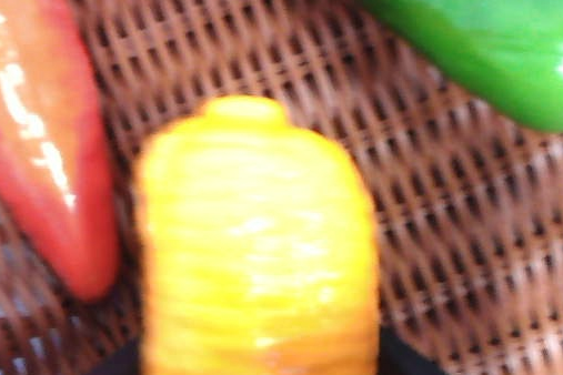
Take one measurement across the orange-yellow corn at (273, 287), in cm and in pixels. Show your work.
Real size ≈ 4.2 cm
Opposite edges: (141, 290), (376, 285)
Apparent size = √((376 - 141)² + (290 - 285)²) = 235 px
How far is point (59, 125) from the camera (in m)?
0.11
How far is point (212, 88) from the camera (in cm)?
13.2
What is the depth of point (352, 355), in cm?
8.5
